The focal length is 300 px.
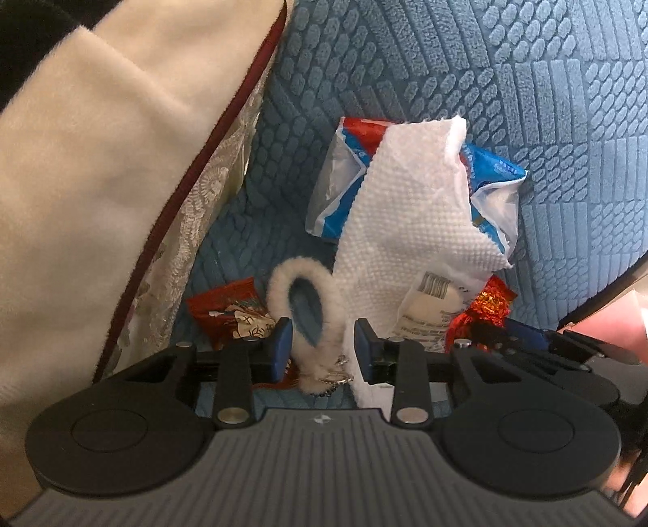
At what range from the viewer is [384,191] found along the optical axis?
15.1 centimetres

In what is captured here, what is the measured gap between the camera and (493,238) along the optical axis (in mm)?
183

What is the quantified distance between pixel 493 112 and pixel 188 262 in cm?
19.2

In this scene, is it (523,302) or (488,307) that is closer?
(488,307)

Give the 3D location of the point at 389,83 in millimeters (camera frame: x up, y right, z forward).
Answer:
(97, 37, 150)

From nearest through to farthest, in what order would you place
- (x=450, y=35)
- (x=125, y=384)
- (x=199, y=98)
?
(x=125, y=384) → (x=199, y=98) → (x=450, y=35)

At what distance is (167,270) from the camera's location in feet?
0.426

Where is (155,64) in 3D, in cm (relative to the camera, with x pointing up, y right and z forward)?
(6.1, -5.4, 7.1)

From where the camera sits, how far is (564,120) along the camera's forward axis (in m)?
0.132

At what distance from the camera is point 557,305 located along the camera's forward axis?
0.801ft

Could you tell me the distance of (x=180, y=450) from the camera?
44 mm

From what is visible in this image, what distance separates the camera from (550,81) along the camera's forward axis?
0.386 feet

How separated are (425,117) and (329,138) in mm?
61

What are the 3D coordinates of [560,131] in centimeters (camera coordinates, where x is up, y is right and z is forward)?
(8.0, 15.3, 13.9)

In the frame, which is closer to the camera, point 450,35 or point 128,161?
point 128,161

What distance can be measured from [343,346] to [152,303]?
4.21 inches

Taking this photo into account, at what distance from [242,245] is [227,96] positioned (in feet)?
0.373

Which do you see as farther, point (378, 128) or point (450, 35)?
point (378, 128)

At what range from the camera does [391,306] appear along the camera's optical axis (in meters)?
0.187

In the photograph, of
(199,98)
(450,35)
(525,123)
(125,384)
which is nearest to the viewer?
(125,384)

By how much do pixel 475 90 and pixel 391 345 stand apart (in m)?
0.147

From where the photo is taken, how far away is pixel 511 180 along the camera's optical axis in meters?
0.176
